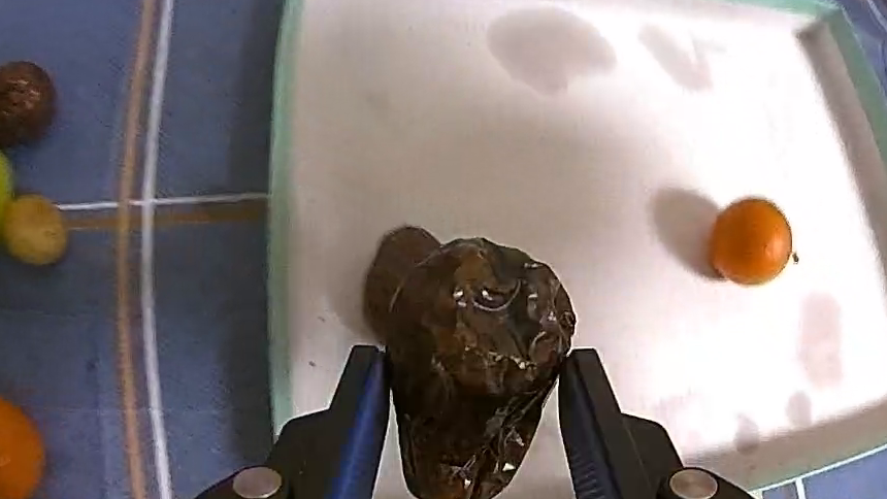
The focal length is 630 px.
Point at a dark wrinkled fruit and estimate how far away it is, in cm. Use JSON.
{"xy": [470, 378], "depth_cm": 10.1}
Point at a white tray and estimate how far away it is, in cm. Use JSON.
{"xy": [558, 91], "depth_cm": 26.6}
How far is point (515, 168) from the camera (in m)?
0.245
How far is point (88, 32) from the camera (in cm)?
23.6
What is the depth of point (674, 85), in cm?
28.2
